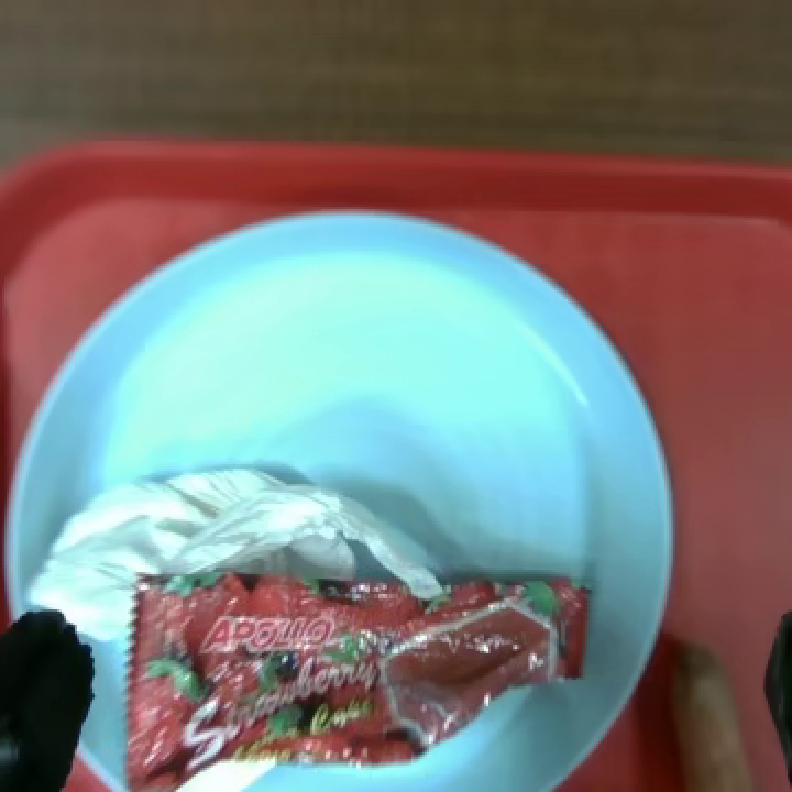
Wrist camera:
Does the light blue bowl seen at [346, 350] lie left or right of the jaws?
left
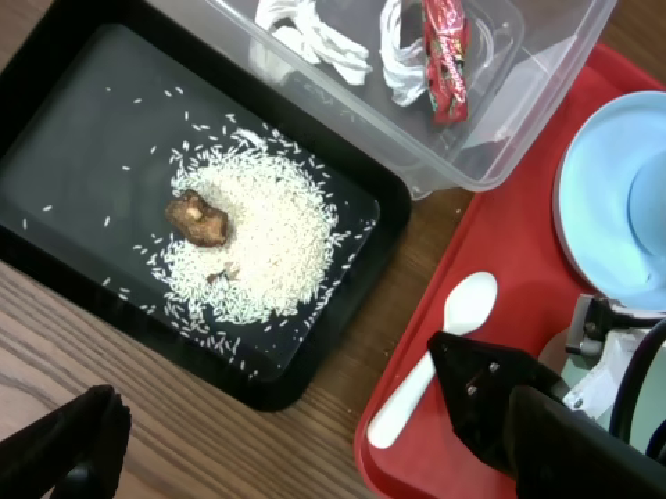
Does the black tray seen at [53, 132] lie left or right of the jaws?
left
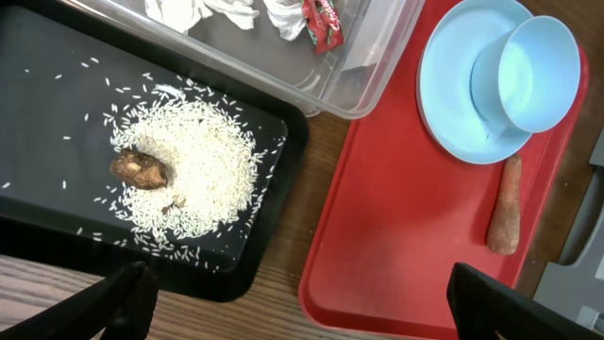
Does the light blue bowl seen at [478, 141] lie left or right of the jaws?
right
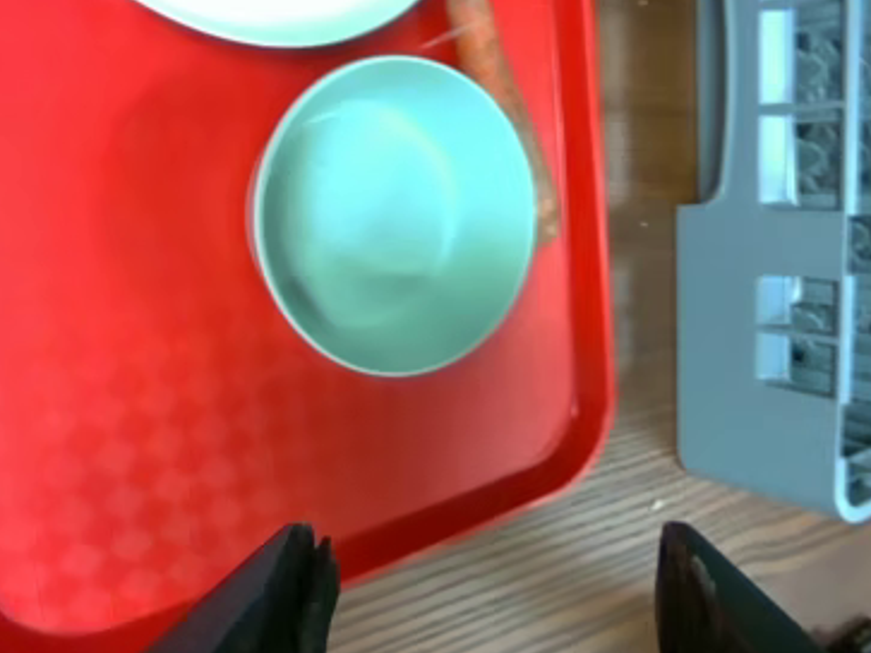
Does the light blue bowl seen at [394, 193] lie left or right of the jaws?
left
